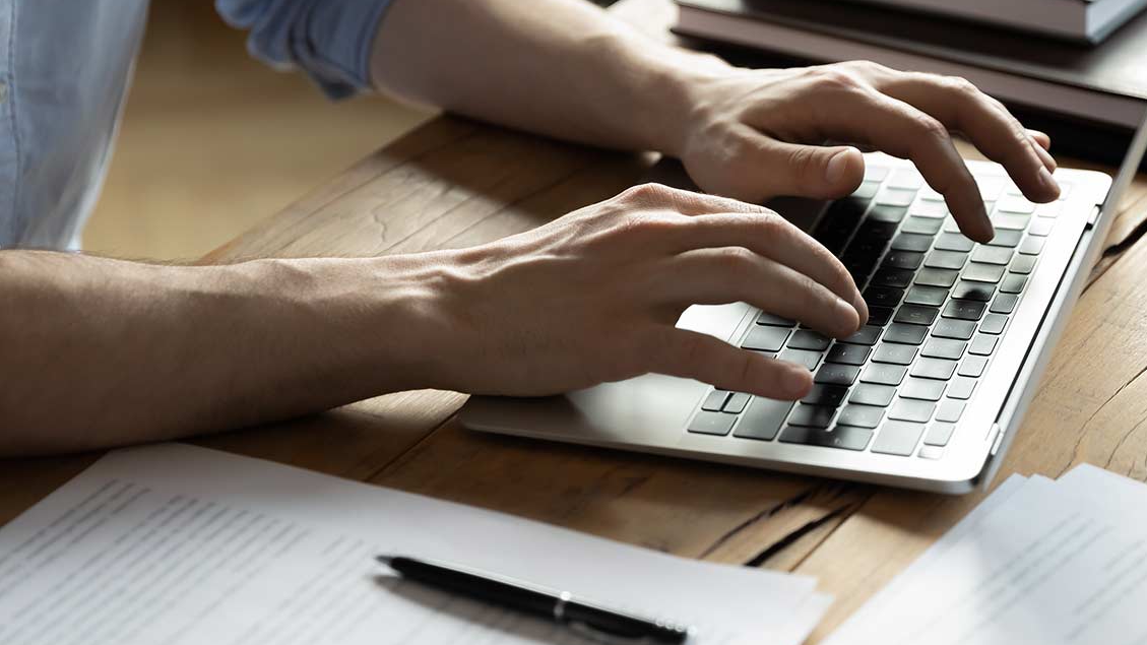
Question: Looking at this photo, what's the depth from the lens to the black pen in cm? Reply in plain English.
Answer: 91 cm from the camera.

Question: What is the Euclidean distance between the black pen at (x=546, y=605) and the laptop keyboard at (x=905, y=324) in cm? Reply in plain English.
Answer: approx 24 cm

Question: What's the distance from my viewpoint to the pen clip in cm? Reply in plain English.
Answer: Depth: 89 cm.

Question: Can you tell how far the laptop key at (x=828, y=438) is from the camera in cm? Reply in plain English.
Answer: Close to 100 cm.

